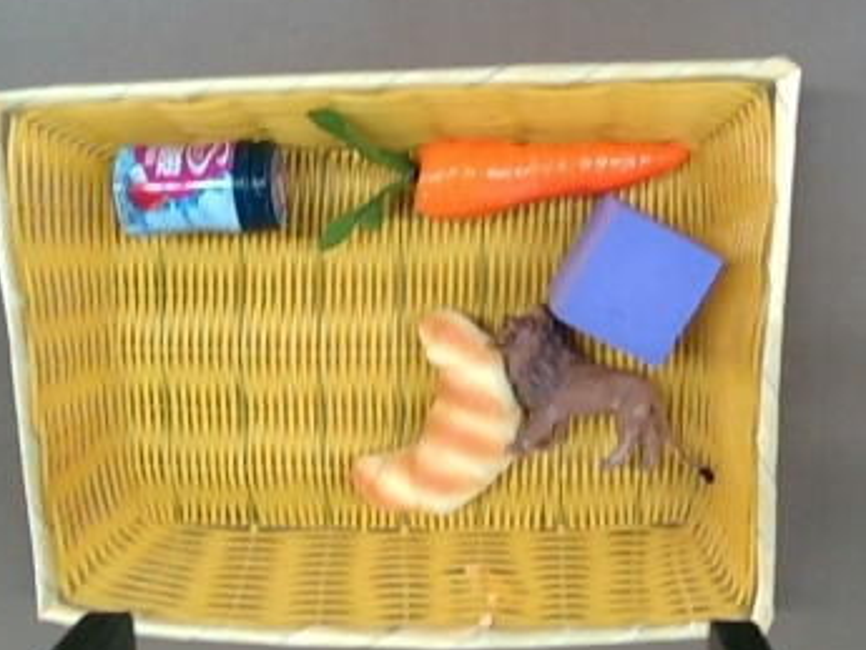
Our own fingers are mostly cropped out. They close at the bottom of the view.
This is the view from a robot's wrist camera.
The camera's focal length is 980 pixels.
<question>If the gripper were to line up with the yellow basket @ (207,377), would it shift left or right? Reply in plain English.</question>
<answer>Relative to the gripper, the yellow basket @ (207,377) is on the left.</answer>
<question>How far must I push the gripper forward so the fingertips line up with the yellow basket @ (207,377)? Reply in plain English.</question>
<answer>Along where the gripper points, the separation between its tips and the yellow basket @ (207,377) is 0.38 m.</answer>
